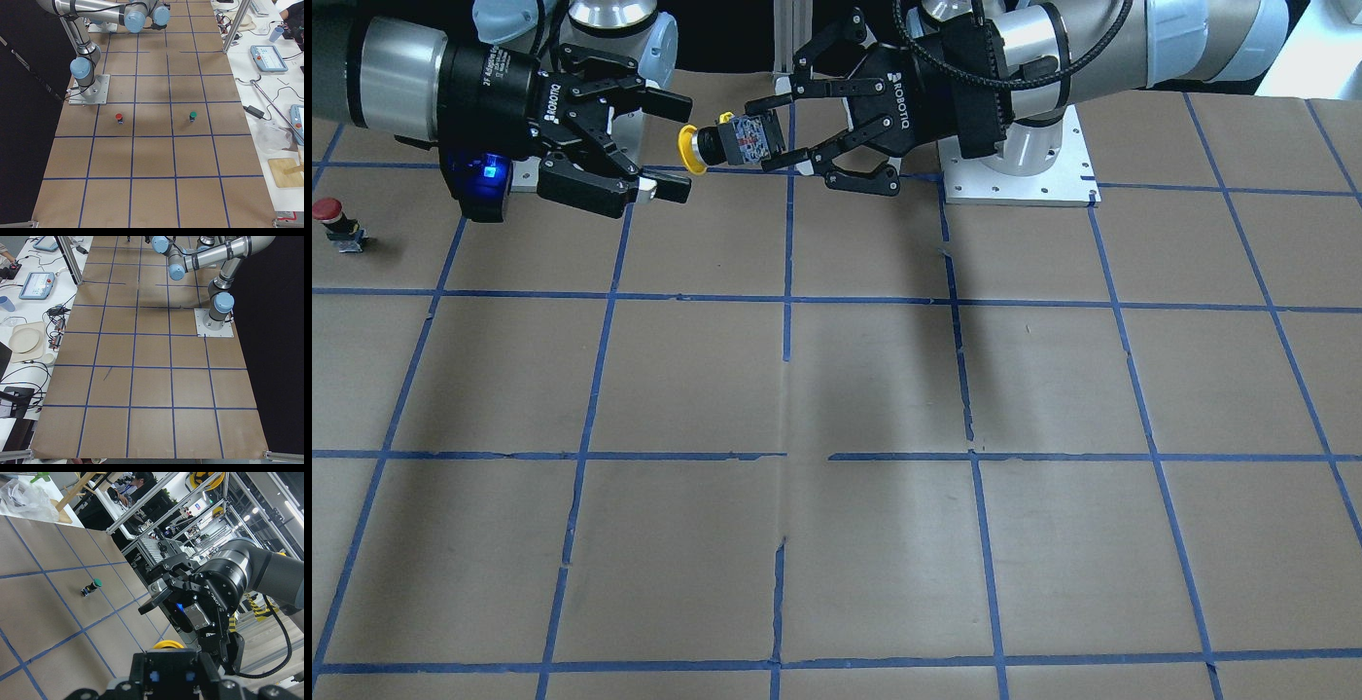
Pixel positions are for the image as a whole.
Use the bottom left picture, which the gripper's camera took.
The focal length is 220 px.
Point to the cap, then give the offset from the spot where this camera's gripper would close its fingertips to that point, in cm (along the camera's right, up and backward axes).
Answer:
(167, 644), offset (0.1, 0.2, -5.2)

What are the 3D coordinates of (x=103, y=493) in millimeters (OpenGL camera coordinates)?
(-490, 917, -2176)

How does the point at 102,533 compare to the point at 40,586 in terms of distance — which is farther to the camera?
the point at 102,533

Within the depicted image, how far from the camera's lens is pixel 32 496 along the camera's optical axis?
39.18 inches

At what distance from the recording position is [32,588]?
0.66 meters

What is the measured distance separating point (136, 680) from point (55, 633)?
1.950 feet

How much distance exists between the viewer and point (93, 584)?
831 millimetres

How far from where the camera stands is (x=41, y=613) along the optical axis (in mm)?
636

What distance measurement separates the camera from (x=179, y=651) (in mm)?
138

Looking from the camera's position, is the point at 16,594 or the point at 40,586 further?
the point at 40,586

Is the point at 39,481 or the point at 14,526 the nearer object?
the point at 14,526

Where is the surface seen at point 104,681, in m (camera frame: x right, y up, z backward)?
(-0.150, -0.292, -0.681)

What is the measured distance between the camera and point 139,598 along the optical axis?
1236mm

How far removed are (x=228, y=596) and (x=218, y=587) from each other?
17 mm

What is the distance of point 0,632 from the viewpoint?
51.1 cm

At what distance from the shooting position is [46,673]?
545 mm

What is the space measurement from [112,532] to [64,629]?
0.88 m

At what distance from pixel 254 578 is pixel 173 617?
0.16m
